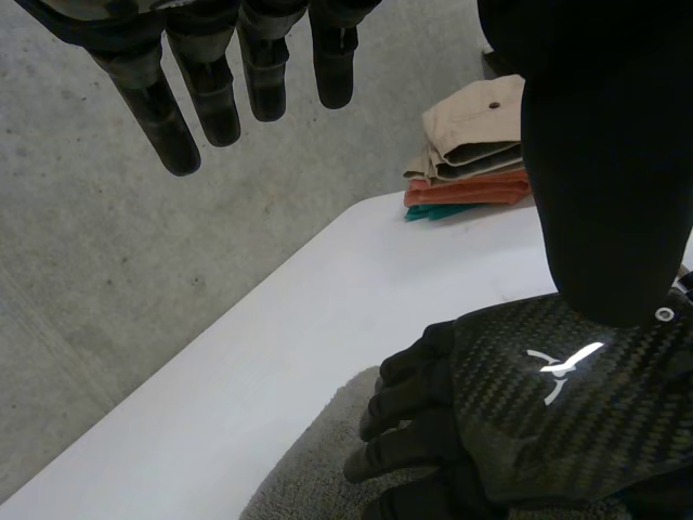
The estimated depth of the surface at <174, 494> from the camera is 15.2 in.
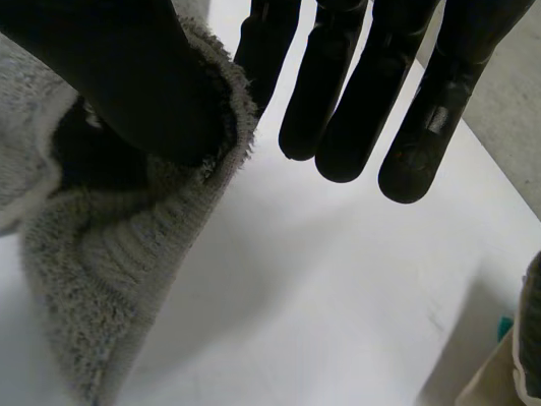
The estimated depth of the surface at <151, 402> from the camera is 6.7 in.
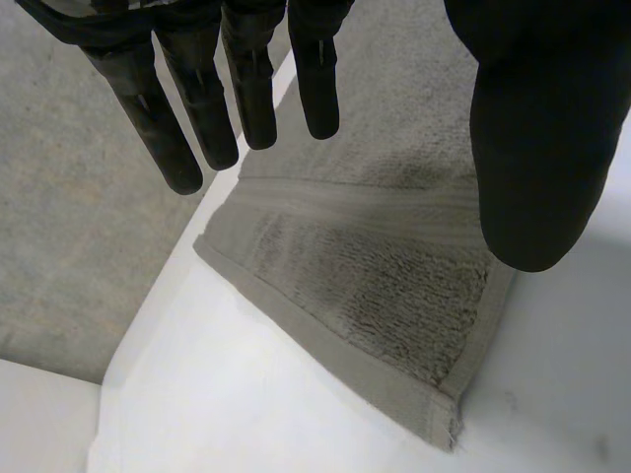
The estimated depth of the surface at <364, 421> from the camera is 6.3 in.
